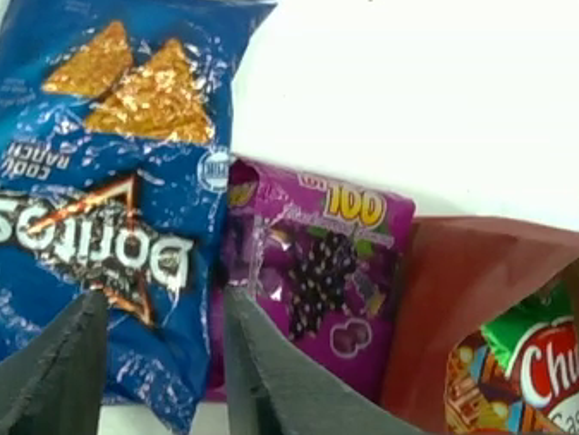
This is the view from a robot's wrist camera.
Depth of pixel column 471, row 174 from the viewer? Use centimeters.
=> It's 62.5 cm away.
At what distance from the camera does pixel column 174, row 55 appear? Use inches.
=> About 16.0 in.
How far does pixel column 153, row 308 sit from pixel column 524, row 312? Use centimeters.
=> 24.4 cm or so.
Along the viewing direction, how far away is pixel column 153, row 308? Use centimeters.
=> Depth: 41.4 cm.
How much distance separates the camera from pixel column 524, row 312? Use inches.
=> Close to 18.3 in.
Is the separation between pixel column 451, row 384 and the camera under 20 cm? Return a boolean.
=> False
